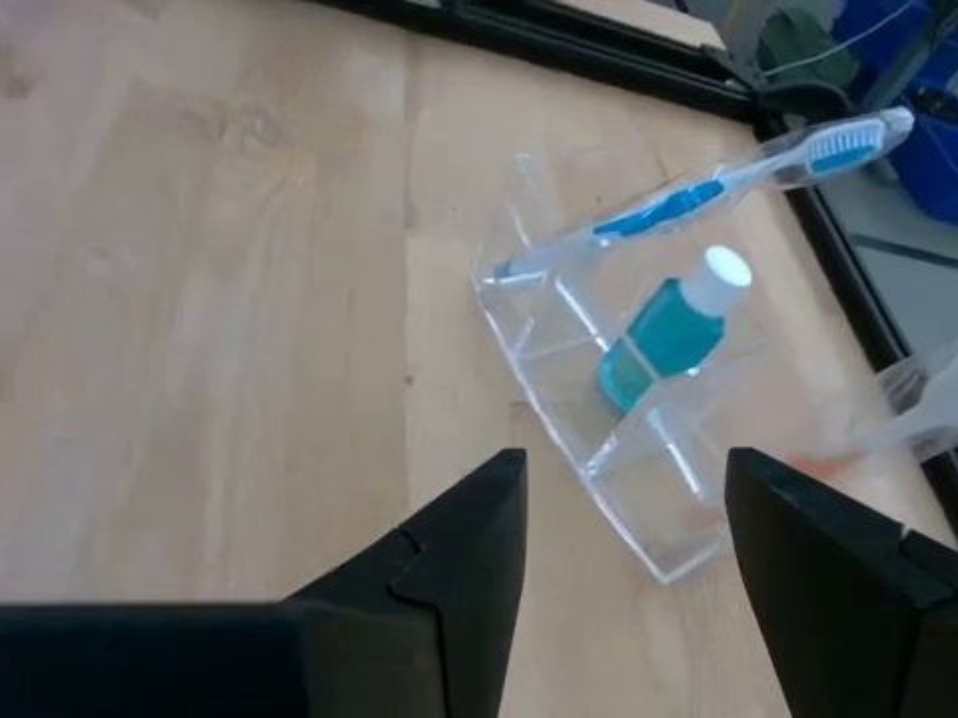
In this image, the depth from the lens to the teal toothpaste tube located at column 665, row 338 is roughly 279 mm.
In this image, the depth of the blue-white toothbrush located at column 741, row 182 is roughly 270 mm.
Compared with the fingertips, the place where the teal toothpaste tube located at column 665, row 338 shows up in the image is higher.
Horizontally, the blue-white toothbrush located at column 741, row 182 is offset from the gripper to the right.
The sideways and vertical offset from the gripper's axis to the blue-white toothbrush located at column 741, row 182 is 64 mm to the right and 32 mm up.
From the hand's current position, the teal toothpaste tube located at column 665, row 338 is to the right.
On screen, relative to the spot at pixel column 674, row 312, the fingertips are lower.
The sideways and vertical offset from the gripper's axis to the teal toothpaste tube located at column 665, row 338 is 33 mm to the right and 33 mm down.
